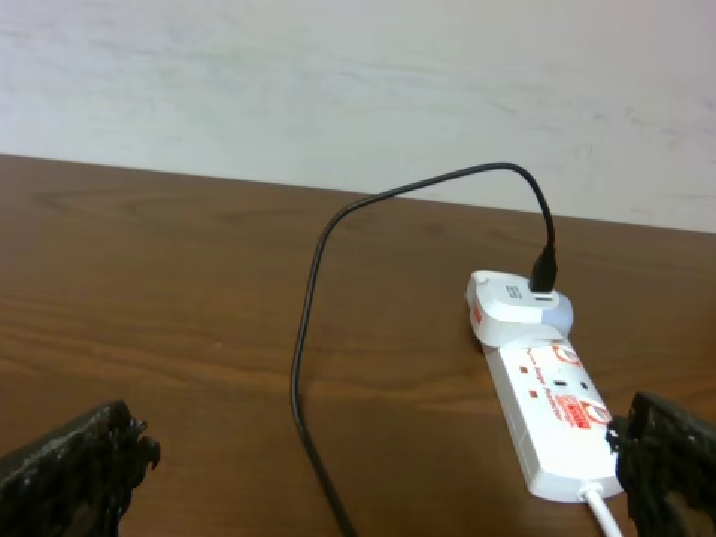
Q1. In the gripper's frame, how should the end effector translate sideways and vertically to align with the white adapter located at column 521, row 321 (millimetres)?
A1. Go 105 mm to the right and 105 mm down.

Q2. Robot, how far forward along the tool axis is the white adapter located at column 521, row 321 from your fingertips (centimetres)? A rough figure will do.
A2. It's 22 cm.

